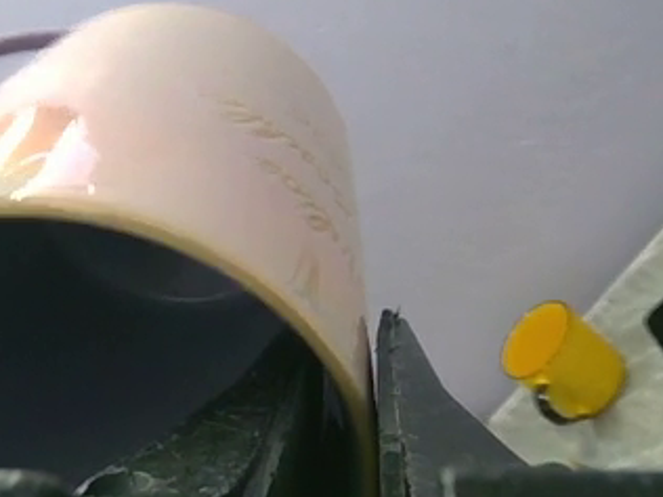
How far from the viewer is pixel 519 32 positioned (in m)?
0.826

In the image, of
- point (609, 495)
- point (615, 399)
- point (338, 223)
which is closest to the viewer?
point (609, 495)

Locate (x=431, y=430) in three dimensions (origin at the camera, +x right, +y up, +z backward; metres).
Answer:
(0.011, -0.020, -0.090)

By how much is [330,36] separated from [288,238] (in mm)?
717

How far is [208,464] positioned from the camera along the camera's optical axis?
0.266 feet

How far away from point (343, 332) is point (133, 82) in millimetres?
58

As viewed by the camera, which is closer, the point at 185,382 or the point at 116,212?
the point at 116,212

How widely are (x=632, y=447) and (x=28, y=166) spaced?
2.326 ft

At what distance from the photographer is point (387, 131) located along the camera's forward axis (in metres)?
0.843

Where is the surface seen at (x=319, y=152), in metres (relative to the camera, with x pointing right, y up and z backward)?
(-0.002, 0.018, -0.153)

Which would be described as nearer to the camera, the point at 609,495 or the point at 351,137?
the point at 609,495

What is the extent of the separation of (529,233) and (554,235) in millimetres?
30

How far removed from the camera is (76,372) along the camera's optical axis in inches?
7.03

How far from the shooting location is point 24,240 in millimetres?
177

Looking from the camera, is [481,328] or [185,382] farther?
[481,328]

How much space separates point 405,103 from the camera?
2.745 ft

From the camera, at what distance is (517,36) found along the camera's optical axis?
0.826m

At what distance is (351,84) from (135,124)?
2.345 ft

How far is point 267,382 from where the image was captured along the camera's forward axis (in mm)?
107

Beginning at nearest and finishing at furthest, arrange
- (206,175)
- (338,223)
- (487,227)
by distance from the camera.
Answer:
(206,175)
(338,223)
(487,227)

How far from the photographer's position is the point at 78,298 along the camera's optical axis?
187mm

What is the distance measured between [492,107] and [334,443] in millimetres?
768

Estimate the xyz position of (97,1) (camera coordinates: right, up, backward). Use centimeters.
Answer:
(-21.9, 23.3, -77.9)
